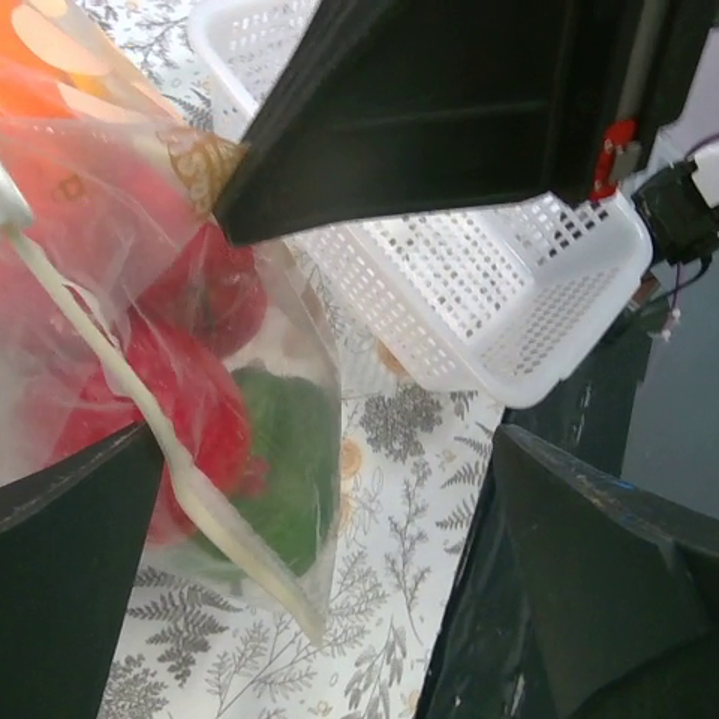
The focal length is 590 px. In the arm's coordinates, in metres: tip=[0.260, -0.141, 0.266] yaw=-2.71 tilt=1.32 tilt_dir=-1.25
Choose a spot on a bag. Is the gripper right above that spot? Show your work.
Bag: at (217, 322)
Where the gripper would land: (167, 544)
Offset right in the image: about -0.029 m (measured in the arm's xy plane; from this camera angle, the point appears right of the landing spot)
Offset up in the image: about 0.029 m
Image right, in the arm's axes = (cos(yaw), sin(yaw)) = (cos(-2.71), sin(-2.71)) = (-0.908, -0.418)
Image up, in the arm's axes = (-sin(yaw), cos(yaw)) = (0.418, -0.908)
Move = offset right * image right + offset up * image up = -0.029 * (-0.908, -0.418) + 0.029 * (0.418, -0.908) = (0.038, -0.014) m
New position = tip + move = (0.260, -0.141) + (0.038, -0.014) = (0.298, -0.155) m
Length of the move = sqrt(0.038^2 + (-0.014)^2) = 0.040 m
Lined up (within 0.02 m)? 0.040 >= 0.02, so no
